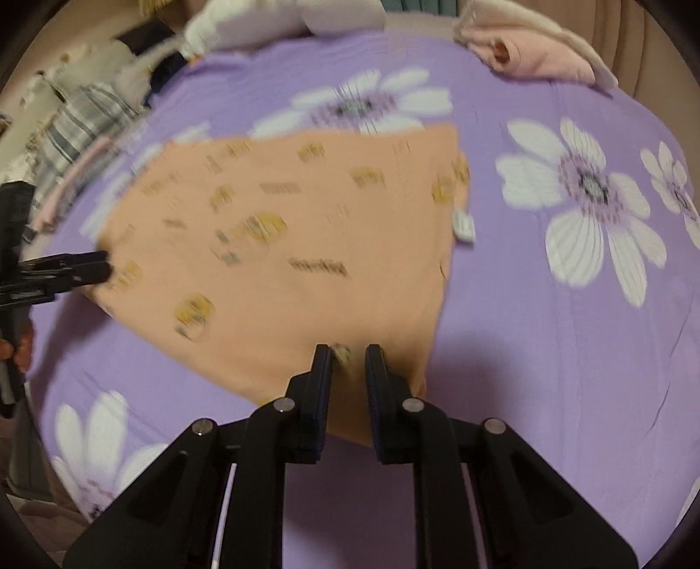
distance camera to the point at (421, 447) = 6 cm
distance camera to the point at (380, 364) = 10 cm
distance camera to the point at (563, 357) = 11 cm
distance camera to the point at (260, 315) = 13 cm
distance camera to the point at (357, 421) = 11 cm
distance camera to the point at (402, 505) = 9 cm
